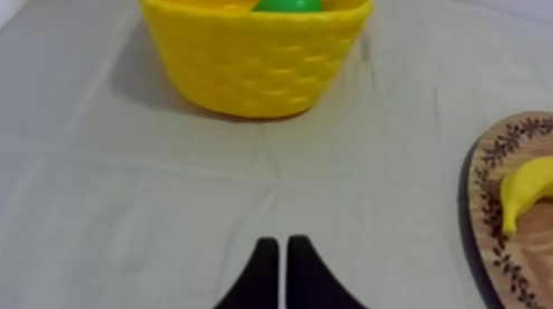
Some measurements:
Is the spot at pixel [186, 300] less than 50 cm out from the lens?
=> yes
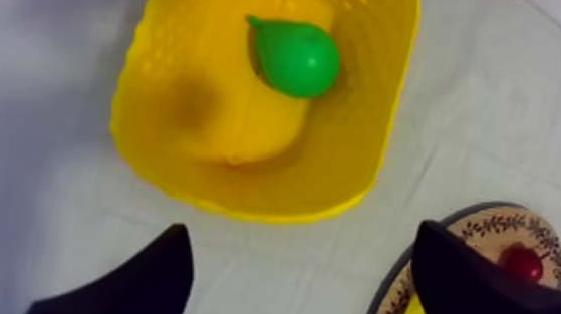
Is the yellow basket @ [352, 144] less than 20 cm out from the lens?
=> no
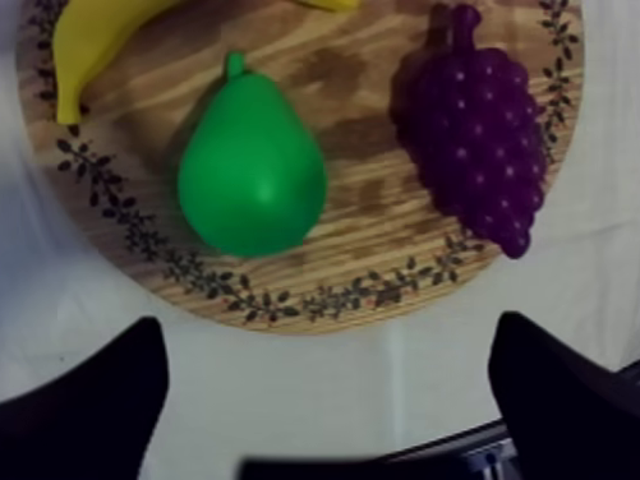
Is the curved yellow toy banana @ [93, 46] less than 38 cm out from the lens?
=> yes
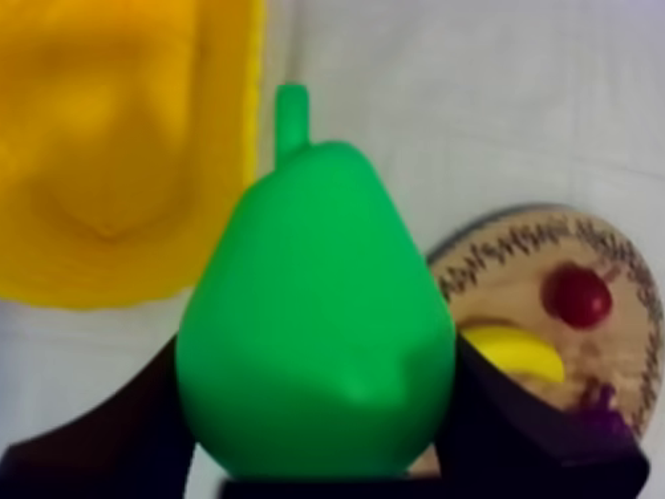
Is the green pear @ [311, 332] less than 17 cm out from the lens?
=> yes
